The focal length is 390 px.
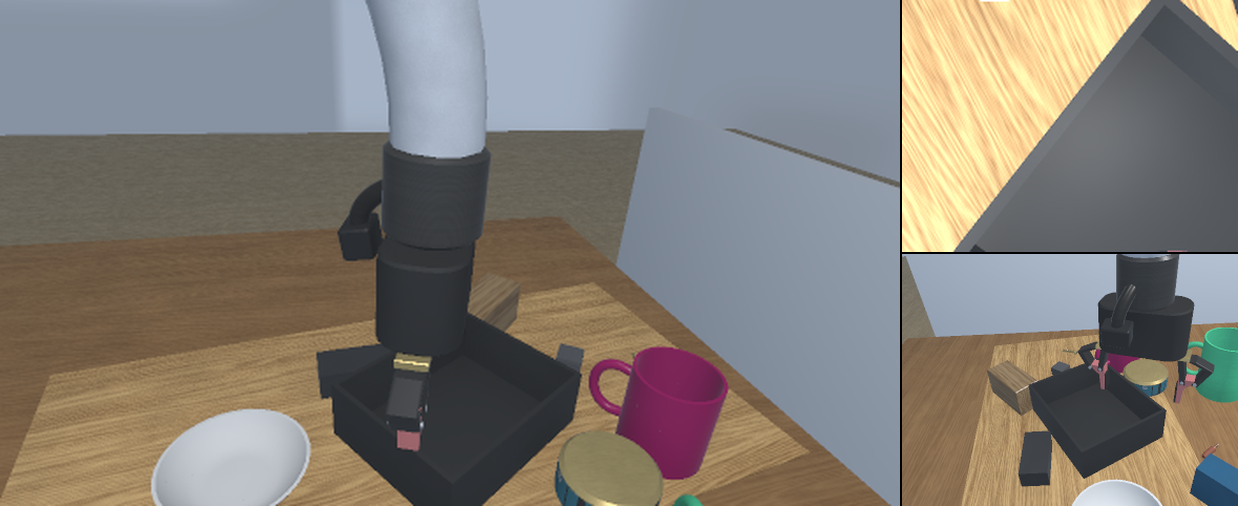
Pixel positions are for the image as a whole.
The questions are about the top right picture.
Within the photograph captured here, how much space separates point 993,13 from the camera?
0.207 m

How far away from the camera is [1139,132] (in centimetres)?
20.8

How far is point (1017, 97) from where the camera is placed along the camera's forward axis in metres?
0.209

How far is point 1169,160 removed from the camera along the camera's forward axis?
209mm

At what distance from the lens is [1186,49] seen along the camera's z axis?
0.174m

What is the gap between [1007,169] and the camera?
211mm

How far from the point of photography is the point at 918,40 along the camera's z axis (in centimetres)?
20.7
